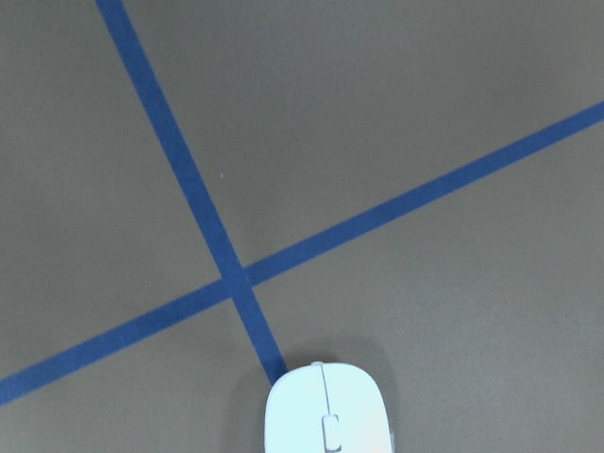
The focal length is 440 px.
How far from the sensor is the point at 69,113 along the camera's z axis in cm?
18.2

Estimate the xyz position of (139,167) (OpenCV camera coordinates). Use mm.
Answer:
(-70, -26, 188)

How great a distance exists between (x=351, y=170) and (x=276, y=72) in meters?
0.057

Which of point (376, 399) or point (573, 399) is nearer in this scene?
point (376, 399)

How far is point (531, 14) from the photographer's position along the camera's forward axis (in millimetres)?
227

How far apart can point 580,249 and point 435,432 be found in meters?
0.126

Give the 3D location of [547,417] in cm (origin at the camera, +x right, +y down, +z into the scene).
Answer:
(13.7, 10.5, 24.2)

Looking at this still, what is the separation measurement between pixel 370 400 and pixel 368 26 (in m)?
0.174

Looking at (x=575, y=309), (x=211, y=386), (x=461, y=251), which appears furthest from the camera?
(x=575, y=309)

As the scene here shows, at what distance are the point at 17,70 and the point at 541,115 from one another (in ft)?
0.814

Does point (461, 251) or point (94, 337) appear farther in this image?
point (461, 251)

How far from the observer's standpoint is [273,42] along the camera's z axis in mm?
199

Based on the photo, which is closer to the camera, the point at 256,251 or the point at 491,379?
the point at 256,251

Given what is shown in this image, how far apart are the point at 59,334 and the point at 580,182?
0.882ft

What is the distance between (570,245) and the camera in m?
0.237

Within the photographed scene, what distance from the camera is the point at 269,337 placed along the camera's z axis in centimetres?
20.5

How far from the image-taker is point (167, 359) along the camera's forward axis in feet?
0.641

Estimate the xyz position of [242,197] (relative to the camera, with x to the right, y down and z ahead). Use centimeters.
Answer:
(-2.7, -1.4, 19.8)

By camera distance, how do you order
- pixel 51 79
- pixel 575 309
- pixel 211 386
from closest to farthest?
1. pixel 51 79
2. pixel 211 386
3. pixel 575 309

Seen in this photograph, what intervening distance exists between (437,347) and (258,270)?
10.1cm

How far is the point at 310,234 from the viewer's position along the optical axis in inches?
8.14

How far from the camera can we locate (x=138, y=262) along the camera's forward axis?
0.191 meters

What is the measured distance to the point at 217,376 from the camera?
0.657 ft
